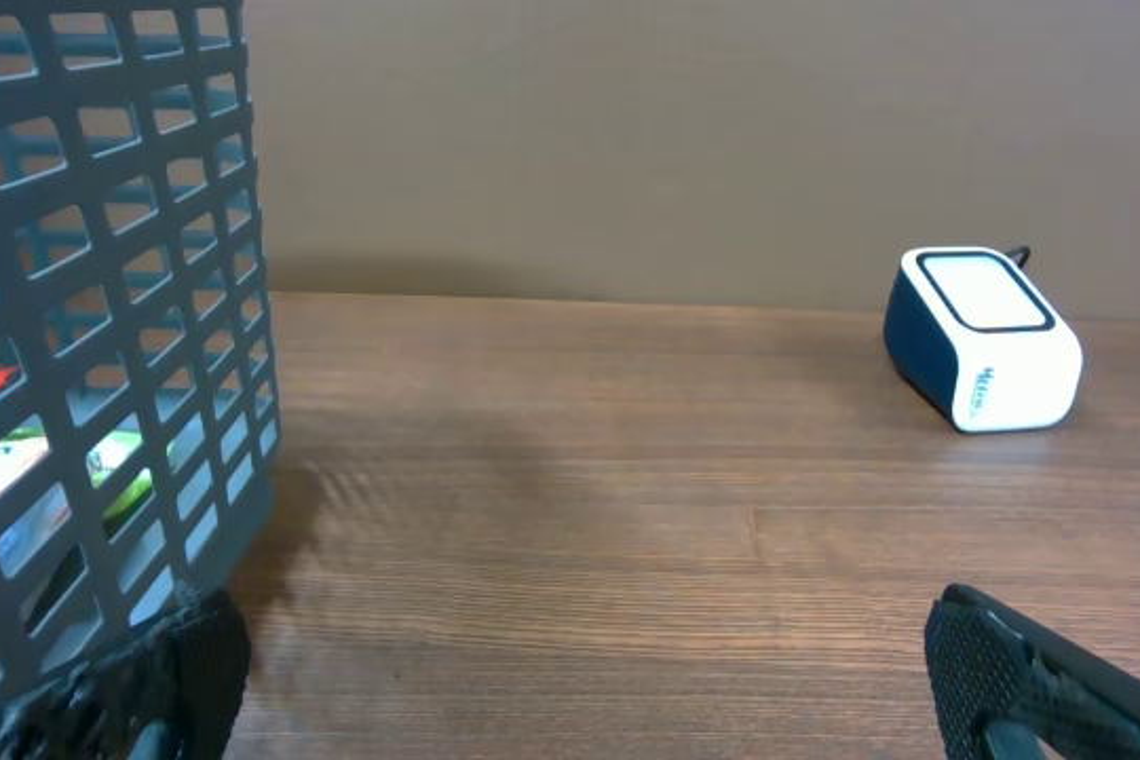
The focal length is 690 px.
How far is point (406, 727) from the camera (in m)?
0.263
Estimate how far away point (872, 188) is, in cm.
56.9
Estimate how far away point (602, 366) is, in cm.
52.2
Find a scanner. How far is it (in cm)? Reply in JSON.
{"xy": [984, 336], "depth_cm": 43.6}
